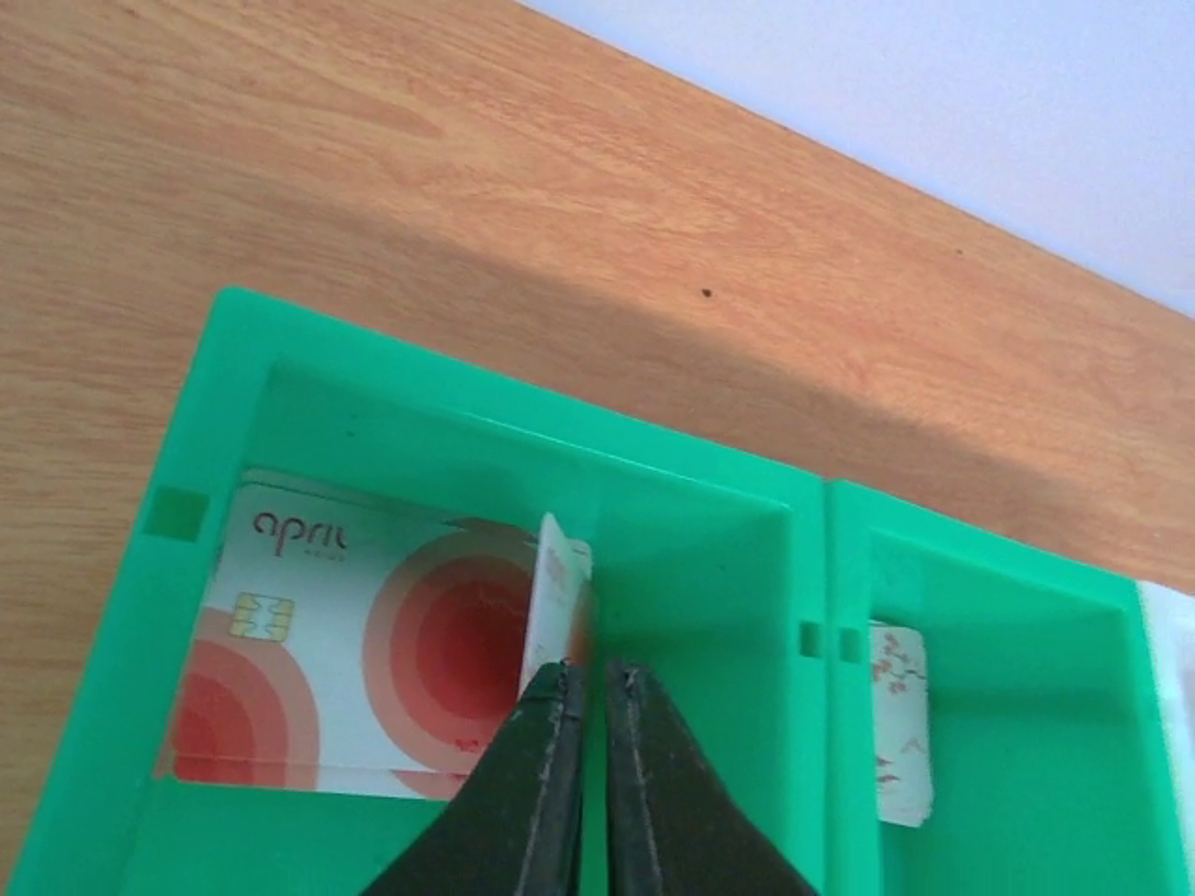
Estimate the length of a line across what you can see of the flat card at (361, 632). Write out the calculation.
True span ~ 6.1 cm
Edges: (326, 790), (389, 506)
Apparent span = sqrt((389 - 326)**2 + (790 - 506)**2) = 291 px
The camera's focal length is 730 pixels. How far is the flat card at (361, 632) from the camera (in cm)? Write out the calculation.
Distance from the camera = focal length * true span / apparent span = 730 * 6.1 / 291 = 15.3 cm
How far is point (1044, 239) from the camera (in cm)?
40.0
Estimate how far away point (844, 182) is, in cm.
32.9
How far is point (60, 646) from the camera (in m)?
0.15
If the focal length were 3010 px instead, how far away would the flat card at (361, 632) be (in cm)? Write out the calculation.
Distance from the camera = focal length * true span / apparent span = 3010 * 6.1 / 291 = 63.1 cm
